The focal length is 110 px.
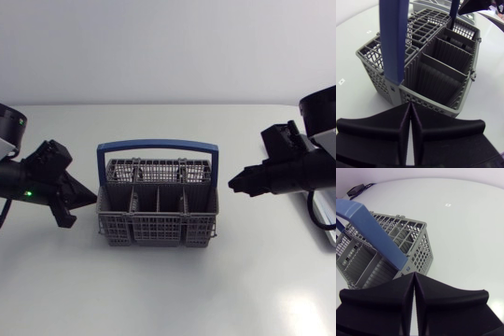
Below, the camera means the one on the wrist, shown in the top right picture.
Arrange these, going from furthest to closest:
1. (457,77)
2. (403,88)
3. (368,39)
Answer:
(368,39) → (457,77) → (403,88)

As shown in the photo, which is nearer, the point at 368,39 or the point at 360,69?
the point at 360,69

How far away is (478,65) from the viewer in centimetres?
30.3

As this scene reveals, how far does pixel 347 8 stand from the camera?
0.371 meters

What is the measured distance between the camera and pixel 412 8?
0.508 m

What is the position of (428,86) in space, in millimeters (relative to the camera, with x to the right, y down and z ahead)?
(15, 4, 197)

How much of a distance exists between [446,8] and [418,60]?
48.0cm

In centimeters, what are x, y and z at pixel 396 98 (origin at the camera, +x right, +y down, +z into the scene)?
(-3.4, 2.1, 15.0)

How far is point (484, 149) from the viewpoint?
32mm

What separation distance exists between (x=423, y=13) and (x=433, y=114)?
0.225 metres

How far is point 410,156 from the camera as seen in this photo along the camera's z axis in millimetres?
163

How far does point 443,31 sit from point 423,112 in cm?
19.6

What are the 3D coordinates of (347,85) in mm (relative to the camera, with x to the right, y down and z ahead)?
(-179, 6, 221)

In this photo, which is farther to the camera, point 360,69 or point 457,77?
point 360,69

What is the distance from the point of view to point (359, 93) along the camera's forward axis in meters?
0.215

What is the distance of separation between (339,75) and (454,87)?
0.287 m

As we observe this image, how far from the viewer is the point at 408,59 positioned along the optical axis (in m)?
0.142

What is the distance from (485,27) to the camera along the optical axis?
0.500m

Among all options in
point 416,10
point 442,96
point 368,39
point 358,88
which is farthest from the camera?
point 416,10

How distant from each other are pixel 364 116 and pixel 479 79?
0.309 meters

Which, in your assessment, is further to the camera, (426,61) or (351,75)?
(351,75)

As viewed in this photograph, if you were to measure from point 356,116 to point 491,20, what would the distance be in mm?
1828

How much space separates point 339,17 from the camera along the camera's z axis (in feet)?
1.196
